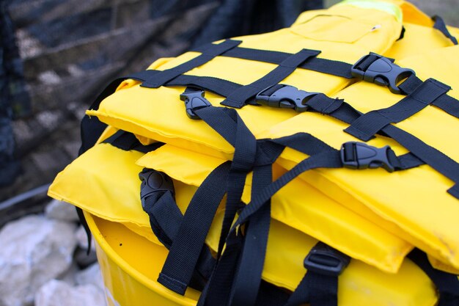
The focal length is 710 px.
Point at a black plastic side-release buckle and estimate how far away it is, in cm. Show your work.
Pixel: (284, 97)
Edges: (256, 95), (317, 94)
Span in the image = sqrt((317 - 256)^2 + (95 - 94)^2) = 61 px
Physical span: about 7.0 cm
Distance from the camera = focal length * physical span / span in the image = 710 * 7.0 / 61 = 81.5 cm
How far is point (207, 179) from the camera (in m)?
0.775
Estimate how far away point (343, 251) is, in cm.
70.1
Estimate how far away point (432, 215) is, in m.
0.684
